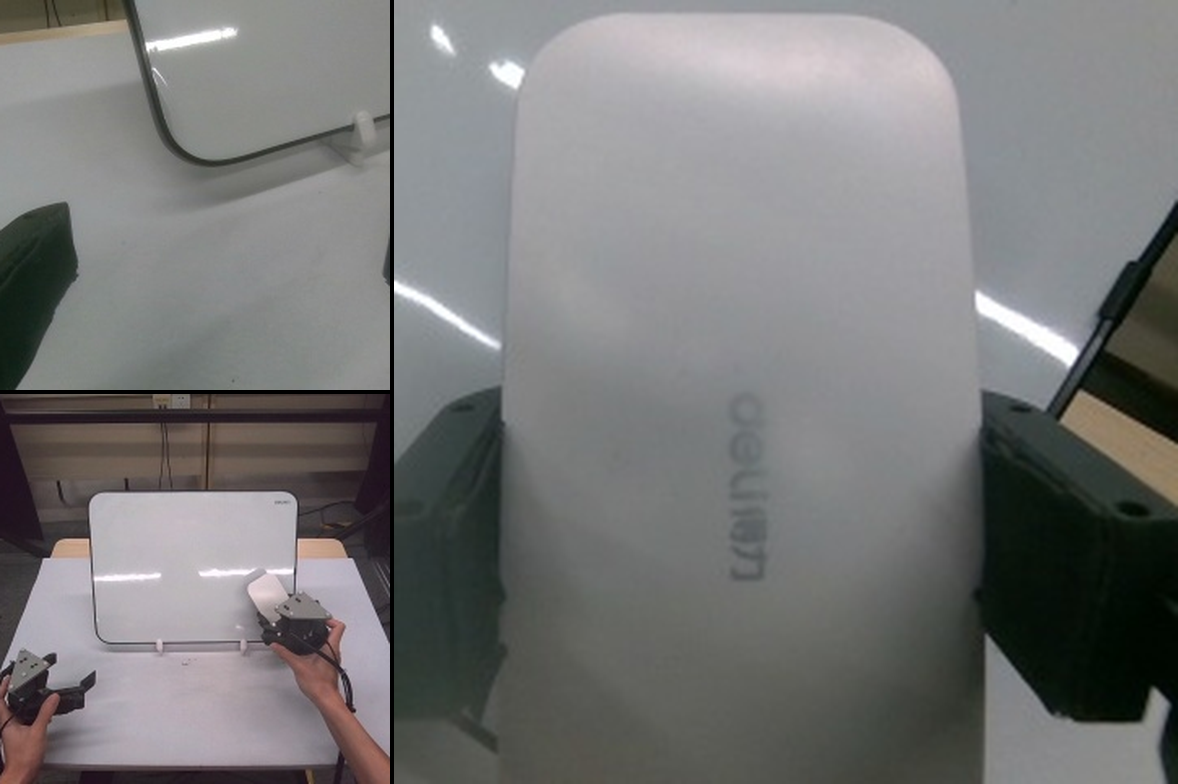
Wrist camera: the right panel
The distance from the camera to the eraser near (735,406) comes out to 3.4 inches.
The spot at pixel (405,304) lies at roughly 5.5 inches from the camera.
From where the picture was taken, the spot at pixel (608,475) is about 3.3 inches away.
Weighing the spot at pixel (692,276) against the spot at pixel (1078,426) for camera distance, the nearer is the spot at pixel (692,276).
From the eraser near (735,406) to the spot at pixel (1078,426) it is 15.0 inches.
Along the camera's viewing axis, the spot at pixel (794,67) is 3.7 inches out.
